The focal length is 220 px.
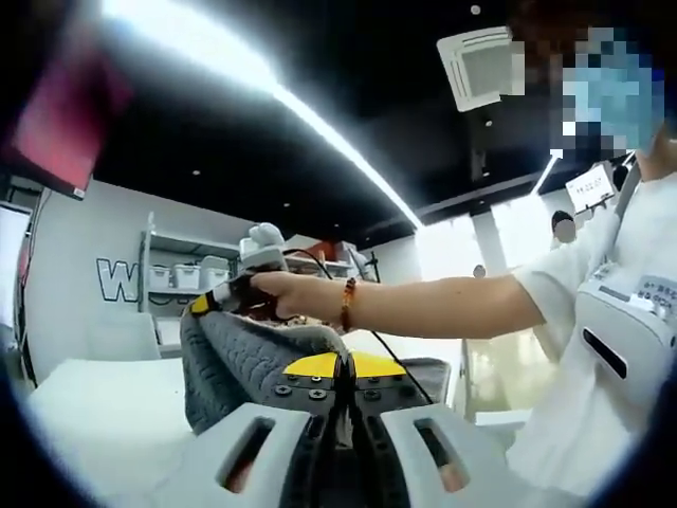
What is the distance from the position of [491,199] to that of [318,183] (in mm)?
4311

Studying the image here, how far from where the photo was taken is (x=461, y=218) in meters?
5.480

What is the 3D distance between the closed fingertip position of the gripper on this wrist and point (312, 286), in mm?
170

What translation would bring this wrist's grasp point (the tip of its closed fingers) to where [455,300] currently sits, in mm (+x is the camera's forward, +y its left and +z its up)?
(102, -130, -1)

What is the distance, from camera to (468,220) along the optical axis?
17.679 feet

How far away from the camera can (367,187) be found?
3.588 m

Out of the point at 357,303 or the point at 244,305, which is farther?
the point at 244,305

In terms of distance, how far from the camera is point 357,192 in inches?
144.34

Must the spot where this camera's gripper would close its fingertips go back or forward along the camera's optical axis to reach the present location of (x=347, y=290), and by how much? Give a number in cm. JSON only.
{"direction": "forward", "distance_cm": 15.1}

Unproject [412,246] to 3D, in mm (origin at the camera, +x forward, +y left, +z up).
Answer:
(6036, -1932, 238)

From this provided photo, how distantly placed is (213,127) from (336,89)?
132.3 centimetres

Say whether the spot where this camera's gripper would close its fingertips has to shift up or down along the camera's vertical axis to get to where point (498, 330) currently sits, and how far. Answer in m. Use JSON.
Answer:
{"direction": "down", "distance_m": 0.039}

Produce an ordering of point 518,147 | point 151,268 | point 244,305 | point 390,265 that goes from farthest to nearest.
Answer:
point 390,265 > point 518,147 > point 151,268 > point 244,305

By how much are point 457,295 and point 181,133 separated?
8.841 ft

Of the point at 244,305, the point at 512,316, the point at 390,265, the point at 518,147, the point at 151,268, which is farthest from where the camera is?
the point at 390,265

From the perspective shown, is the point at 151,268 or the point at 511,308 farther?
the point at 151,268

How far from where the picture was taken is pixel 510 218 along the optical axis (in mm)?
4752

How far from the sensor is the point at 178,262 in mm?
2139

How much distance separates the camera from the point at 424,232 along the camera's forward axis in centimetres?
593.6

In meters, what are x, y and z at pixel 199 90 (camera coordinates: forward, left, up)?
(1.277, 1.288, 1.473)

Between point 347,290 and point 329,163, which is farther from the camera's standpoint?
point 329,163

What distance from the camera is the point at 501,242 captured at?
483.7cm

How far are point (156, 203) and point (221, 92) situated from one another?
1660 mm

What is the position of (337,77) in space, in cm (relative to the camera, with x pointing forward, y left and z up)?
(156.6, 4.4, 160.8)

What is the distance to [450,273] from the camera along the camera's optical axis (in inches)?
214.52

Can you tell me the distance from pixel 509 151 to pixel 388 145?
7.320ft

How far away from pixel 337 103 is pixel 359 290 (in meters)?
2.259
